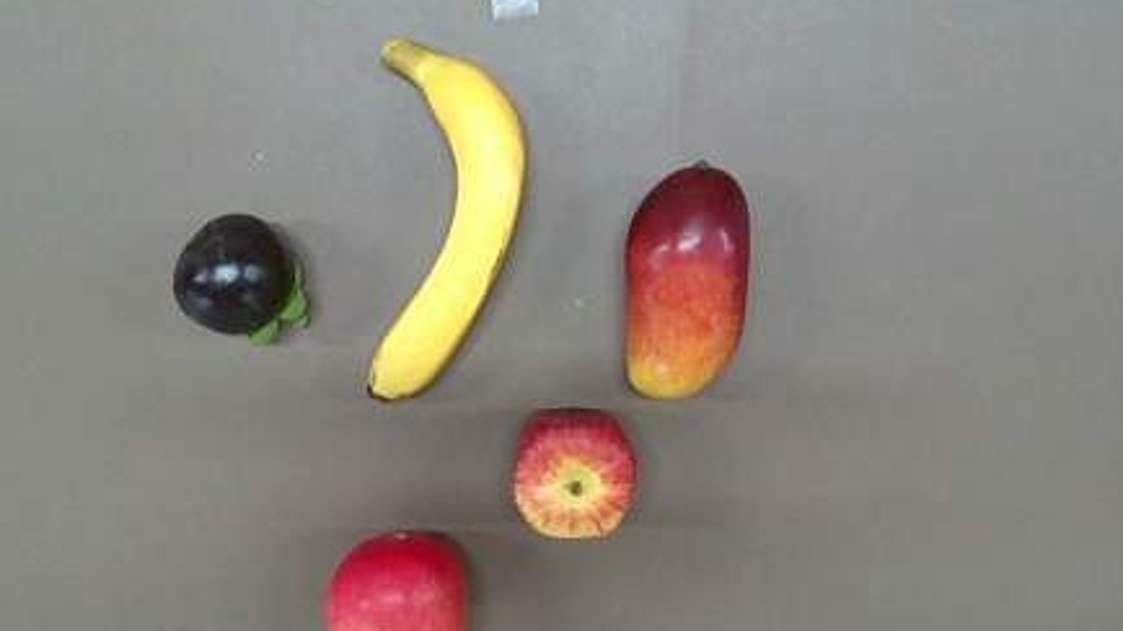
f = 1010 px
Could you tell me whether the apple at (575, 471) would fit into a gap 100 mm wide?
yes

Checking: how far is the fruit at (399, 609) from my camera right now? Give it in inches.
Maybe 20.3 in.

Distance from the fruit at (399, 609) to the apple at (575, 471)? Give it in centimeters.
They're about 11.6 cm apart.

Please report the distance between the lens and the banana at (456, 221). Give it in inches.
The camera is 20.3 in from the banana at (456, 221).

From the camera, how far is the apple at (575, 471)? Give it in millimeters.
It's about 505 mm away.

